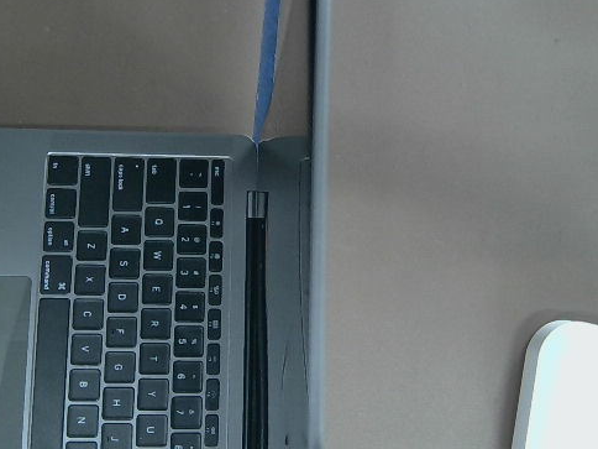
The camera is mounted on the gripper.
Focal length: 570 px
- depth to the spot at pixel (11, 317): 31 centimeters
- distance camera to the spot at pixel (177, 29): 36 centimeters
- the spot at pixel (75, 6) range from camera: 34 centimeters
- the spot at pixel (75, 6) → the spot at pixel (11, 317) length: 19 centimeters
